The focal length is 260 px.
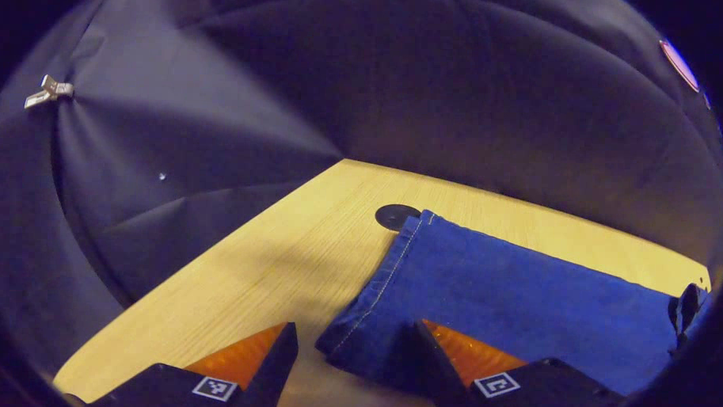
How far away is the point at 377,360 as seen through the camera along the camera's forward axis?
5.38 inches

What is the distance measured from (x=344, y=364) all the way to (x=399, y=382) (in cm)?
3.9

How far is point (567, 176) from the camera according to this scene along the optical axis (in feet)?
0.89

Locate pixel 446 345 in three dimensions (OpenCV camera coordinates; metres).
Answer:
(0.043, 0.080, 0.103)

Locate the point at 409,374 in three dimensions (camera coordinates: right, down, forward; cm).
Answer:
(3.2, 12.2, 12.5)

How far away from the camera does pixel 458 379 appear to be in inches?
2.75

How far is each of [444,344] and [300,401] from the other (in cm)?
10.2

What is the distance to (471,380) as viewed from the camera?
6.6 centimetres

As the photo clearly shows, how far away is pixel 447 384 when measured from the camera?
73mm

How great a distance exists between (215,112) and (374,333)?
16.50 inches

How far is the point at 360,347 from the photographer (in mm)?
147

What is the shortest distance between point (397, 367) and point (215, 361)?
0.365 feet

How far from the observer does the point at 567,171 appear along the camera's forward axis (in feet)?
0.87

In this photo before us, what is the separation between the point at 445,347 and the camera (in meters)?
0.10

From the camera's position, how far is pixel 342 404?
0.365 feet

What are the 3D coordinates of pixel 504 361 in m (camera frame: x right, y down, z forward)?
(0.063, 0.076, 0.075)

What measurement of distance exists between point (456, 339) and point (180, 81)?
52.3 centimetres
